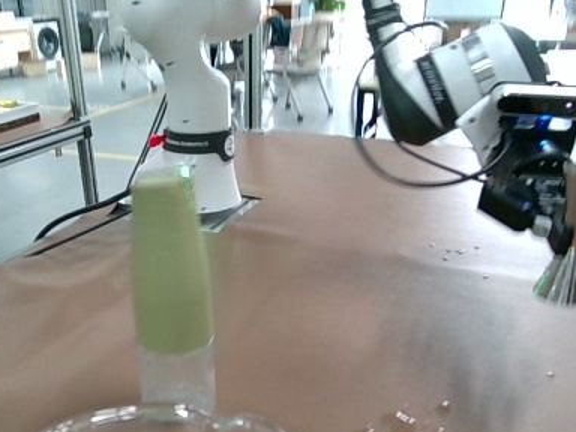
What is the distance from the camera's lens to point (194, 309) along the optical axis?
48.9 cm

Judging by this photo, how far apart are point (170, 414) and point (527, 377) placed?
56.7cm

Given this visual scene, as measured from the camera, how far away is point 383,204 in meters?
1.122

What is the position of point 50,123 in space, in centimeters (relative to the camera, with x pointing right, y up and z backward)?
(-77.6, 30.2, -185.6)

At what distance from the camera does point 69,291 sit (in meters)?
0.753

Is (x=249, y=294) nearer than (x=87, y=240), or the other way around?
(x=249, y=294)

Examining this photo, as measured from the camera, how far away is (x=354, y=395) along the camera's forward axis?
0.581 meters

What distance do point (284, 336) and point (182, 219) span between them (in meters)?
0.267

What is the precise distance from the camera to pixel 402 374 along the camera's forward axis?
61.8 cm

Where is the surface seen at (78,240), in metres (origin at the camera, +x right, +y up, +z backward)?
(-0.340, -0.040, -0.914)

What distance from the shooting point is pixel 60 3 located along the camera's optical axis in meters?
1.803

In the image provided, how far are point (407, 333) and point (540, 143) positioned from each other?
0.278 m

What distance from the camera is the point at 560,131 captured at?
0.509 m

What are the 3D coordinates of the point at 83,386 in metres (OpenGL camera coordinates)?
(-0.212, -0.177, -0.570)

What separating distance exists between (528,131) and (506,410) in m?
0.263

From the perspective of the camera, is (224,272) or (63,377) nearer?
(63,377)

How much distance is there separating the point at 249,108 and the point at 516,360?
4.014 ft

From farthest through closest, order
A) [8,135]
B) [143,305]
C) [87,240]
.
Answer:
[8,135] > [87,240] > [143,305]

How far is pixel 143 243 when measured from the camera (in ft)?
1.533

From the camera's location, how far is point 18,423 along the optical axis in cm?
51.2

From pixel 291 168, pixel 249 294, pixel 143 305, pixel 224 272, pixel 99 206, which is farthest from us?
pixel 291 168

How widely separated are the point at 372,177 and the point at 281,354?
71.2 centimetres

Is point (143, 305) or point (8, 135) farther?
point (8, 135)
